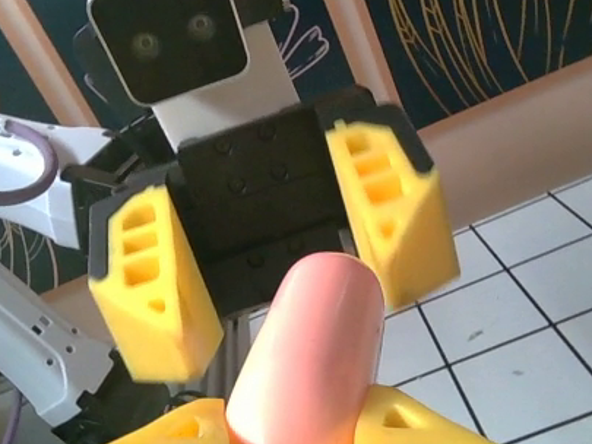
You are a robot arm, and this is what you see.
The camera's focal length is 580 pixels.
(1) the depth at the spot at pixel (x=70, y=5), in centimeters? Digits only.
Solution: 64.1
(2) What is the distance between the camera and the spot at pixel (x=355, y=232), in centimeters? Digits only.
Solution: 16.1
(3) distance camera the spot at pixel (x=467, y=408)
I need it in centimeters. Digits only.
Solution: 49.0
